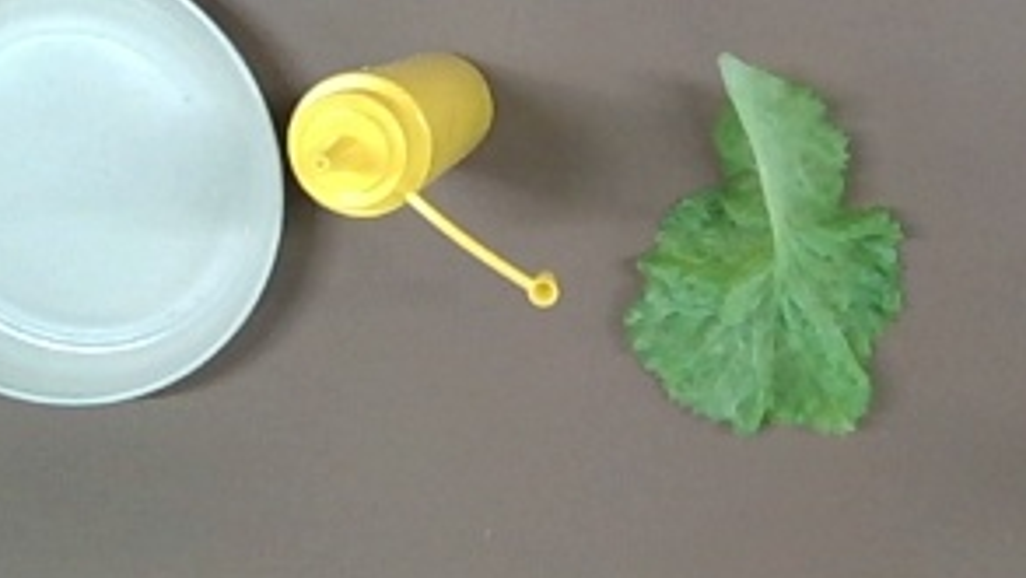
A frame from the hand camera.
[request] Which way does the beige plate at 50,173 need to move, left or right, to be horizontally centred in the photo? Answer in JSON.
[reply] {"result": "right"}
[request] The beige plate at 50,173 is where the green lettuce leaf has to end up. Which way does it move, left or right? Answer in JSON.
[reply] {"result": "left"}
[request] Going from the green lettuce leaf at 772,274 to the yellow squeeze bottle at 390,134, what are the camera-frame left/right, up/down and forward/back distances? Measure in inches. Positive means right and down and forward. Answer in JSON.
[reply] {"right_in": -5.0, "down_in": -1.9, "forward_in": -5.6}
